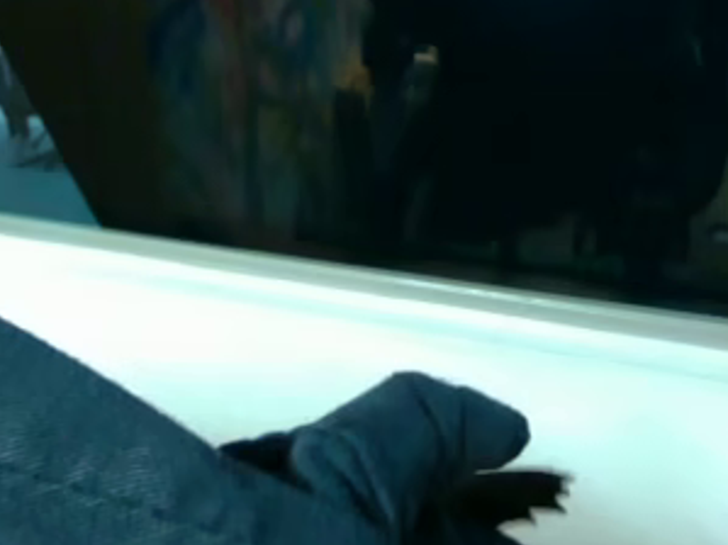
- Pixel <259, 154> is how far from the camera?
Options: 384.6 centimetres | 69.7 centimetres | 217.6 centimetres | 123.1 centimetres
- 69.7 centimetres
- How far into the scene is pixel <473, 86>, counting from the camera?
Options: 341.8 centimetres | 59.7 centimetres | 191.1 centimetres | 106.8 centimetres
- 59.7 centimetres
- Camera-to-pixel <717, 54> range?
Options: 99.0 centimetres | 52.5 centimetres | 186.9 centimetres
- 52.5 centimetres
